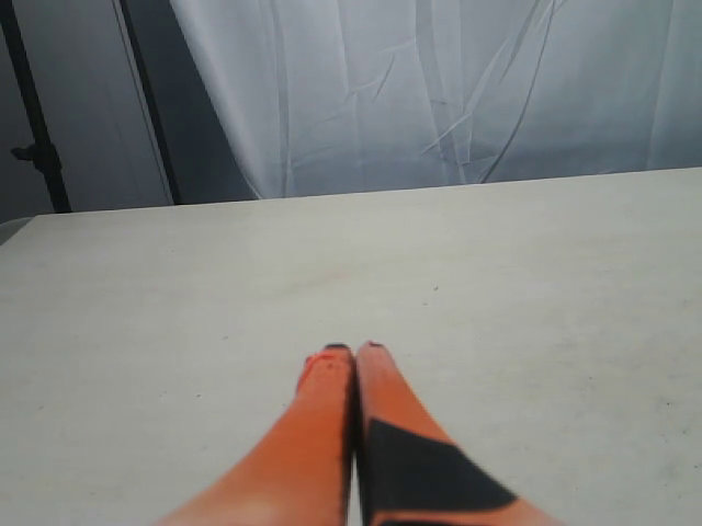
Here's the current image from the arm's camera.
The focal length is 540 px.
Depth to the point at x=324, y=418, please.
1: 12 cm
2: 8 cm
2
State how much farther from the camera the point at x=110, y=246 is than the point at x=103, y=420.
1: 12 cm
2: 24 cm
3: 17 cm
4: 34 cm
2
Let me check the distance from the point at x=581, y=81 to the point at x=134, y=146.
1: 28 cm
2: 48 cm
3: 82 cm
3
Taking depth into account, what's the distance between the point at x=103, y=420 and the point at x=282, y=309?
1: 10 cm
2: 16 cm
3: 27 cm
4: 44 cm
2
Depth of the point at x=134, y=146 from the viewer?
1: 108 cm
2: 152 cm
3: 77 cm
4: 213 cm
1
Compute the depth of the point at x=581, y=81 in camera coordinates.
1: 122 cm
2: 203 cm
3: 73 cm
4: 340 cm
3
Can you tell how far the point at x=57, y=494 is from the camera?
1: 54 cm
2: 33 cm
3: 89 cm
2
